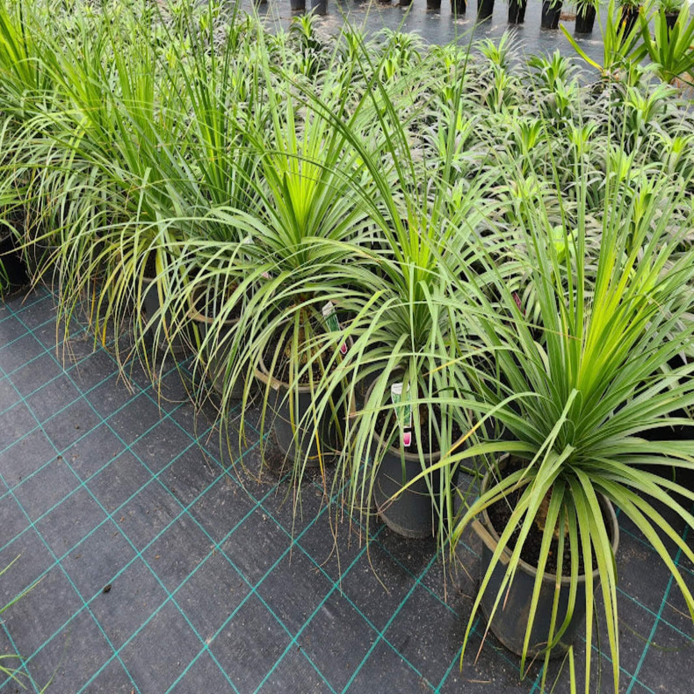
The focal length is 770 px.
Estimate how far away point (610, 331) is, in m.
1.158
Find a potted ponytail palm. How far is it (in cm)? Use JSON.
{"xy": [409, 326], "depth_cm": 147.6}
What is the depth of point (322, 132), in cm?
158.7
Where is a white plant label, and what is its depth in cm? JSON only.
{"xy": [403, 413], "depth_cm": 136.2}
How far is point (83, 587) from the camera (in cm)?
162.9
